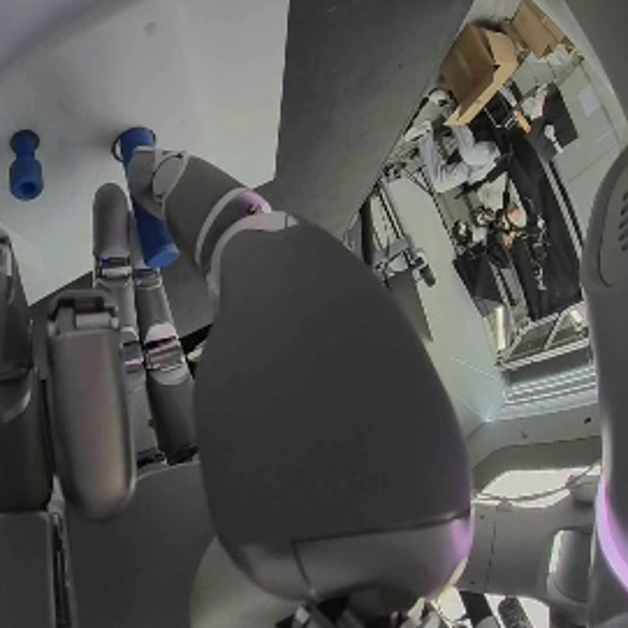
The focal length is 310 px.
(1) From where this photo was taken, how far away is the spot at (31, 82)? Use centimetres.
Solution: That's 6.0cm.
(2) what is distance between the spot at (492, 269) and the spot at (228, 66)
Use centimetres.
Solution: Estimated: 326.0cm.
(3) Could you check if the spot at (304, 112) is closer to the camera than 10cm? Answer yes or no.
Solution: No
